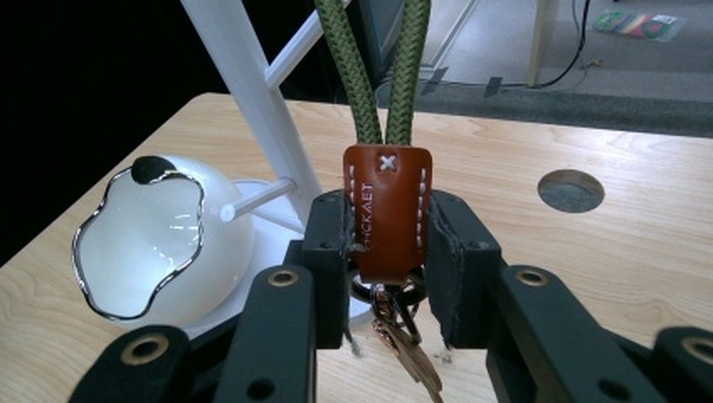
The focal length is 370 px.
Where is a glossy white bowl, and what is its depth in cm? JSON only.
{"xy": [162, 257], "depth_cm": 32.3}
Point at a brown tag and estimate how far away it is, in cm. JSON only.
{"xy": [387, 170], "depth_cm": 8.7}
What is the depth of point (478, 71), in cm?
155.0
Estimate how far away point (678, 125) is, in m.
1.13
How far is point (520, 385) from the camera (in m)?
0.07
